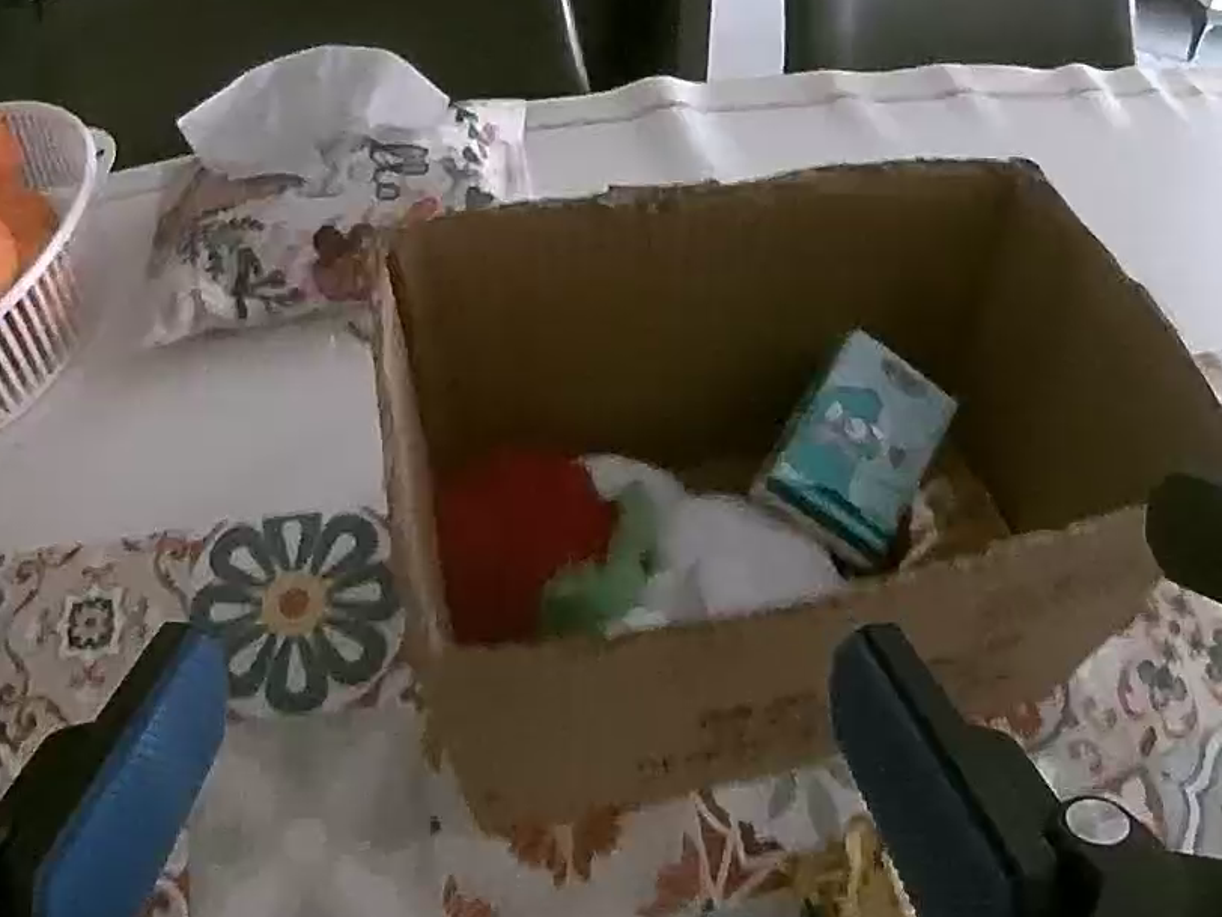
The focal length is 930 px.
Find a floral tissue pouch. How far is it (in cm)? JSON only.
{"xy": [276, 247], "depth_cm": 43.9}
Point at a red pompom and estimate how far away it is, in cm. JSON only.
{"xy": [525, 512], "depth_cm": 30.4}
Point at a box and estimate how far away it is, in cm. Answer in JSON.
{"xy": [668, 329], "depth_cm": 32.8}
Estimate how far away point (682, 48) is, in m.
1.493
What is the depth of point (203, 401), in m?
0.442
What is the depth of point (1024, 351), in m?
0.317
